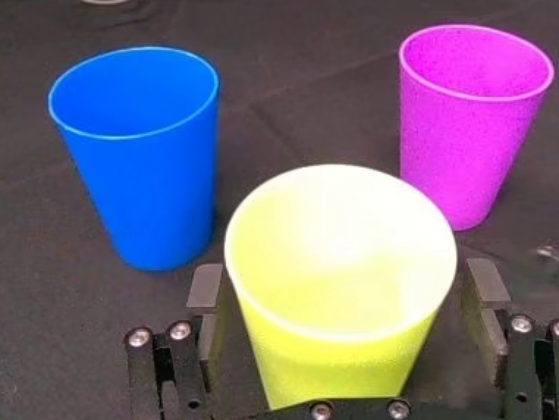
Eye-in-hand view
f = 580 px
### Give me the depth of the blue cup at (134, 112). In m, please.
Approximately 0.256 meters.

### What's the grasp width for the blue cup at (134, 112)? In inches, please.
Approximately 2.2 inches.

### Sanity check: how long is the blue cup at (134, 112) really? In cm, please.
Approximately 9.3 centimeters.

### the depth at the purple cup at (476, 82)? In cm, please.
Approximately 28.1 centimeters.

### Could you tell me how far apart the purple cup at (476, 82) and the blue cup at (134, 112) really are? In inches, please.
Approximately 6.4 inches.

